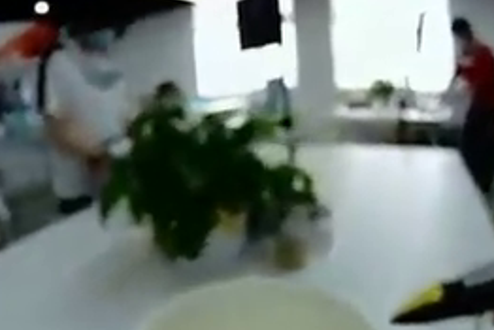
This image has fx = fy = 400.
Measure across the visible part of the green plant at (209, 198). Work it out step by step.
Real size: about 24.2 cm
Edges: (203, 249), (220, 116)
Size in the image = sqrt((220 - 203)^2 + (249 - 116)^2) = 134 px
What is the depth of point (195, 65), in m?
5.720
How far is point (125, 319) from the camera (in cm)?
62.3
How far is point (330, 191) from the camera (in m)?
1.202
